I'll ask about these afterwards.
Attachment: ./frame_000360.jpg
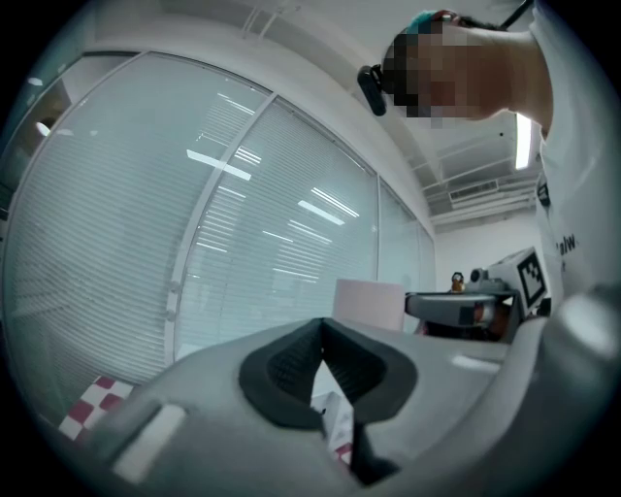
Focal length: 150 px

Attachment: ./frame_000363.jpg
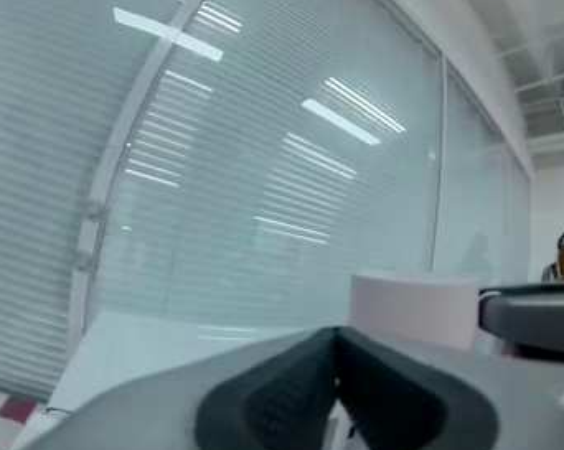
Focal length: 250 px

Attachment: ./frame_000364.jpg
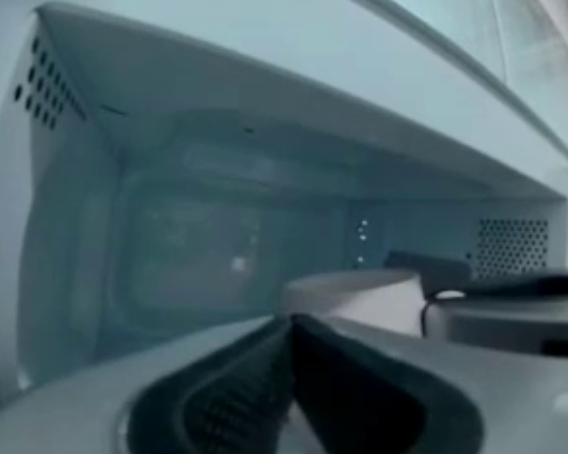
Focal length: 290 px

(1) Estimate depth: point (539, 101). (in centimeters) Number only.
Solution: 111.5
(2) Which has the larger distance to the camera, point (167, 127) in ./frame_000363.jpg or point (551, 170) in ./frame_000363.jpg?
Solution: point (551, 170) in ./frame_000363.jpg
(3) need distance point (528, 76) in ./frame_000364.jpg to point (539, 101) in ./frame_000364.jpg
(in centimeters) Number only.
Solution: 16.6
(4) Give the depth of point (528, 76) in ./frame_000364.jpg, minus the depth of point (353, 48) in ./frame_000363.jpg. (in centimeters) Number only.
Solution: 21.6
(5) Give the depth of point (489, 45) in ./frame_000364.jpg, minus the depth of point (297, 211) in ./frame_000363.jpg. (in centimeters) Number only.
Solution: 12.8
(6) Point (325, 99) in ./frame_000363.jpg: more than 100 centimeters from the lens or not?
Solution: nope
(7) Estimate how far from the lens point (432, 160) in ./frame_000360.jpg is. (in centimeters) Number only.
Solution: 201.0
